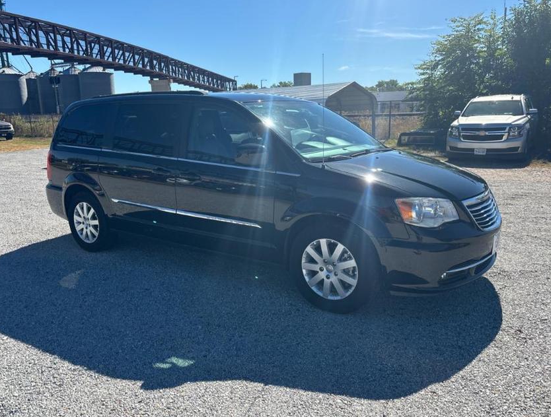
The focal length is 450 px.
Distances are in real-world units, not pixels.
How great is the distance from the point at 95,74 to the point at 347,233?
51.6 m

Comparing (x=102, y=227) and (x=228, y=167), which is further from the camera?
(x=102, y=227)

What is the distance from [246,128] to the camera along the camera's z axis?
170 inches

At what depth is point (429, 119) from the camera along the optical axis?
19794 millimetres

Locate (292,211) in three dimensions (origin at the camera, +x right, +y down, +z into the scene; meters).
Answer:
(0.15, 0.03, 3.88)

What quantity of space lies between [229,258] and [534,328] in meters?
3.03

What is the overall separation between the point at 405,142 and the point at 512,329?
14.9m

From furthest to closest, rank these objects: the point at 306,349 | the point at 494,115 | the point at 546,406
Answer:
1. the point at 494,115
2. the point at 306,349
3. the point at 546,406

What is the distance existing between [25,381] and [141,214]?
7.69 feet

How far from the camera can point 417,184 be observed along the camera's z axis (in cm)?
368

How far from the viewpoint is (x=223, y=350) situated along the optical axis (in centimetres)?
334

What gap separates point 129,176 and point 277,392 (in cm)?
316

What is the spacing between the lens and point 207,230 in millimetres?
4488

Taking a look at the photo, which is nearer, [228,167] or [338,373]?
[338,373]

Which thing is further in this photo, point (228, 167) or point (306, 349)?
point (228, 167)

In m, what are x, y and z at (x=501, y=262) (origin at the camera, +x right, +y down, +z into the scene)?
(2.48, 0.59, 4.95)

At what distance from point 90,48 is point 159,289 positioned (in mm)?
36072

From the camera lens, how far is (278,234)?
4.03 meters

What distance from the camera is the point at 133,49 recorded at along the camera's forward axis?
39.2 metres

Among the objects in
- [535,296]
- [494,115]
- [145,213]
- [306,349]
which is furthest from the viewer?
[494,115]

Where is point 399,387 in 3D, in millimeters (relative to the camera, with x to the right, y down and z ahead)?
(790, 1144, 2881)

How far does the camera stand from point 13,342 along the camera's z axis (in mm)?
3496

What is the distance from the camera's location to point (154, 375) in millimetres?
3026
